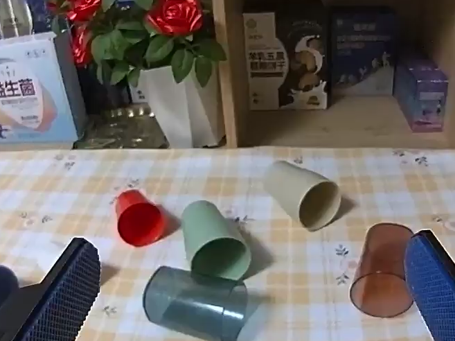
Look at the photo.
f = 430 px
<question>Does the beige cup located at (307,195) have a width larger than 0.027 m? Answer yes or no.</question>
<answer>yes</answer>
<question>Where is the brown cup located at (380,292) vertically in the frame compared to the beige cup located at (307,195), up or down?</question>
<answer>down</answer>
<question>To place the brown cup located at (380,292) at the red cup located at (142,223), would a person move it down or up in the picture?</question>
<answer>up</answer>
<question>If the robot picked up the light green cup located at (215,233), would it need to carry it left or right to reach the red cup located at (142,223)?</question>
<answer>left</answer>
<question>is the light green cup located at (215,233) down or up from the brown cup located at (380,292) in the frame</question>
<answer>up</answer>
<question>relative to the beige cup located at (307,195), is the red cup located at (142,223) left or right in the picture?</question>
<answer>left</answer>
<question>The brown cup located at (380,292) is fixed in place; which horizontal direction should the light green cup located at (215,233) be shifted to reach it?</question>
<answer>right</answer>
